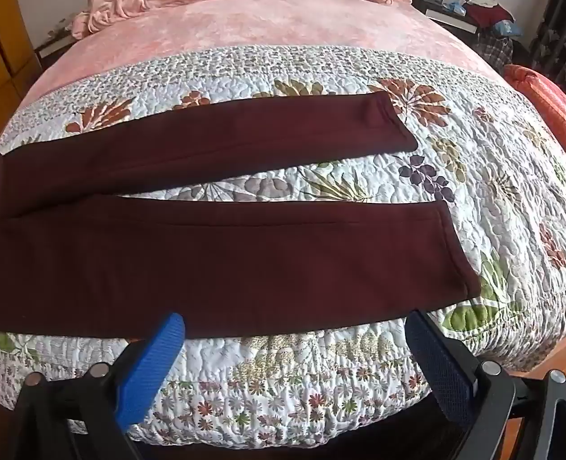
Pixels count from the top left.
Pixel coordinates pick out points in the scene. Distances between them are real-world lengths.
Question: distance point (387, 284) and point (167, 146)
Answer: Approx. 12.9 inches

Question: Tell me the distance from the camera to point (314, 264).
Answer: Approx. 10.7 inches

Question: Depth of point (467, 280) from the viewer?
Answer: Approx. 9.9 inches

Question: At what distance from the camera does point (410, 258) appear?
Answer: Approx. 10.8 inches

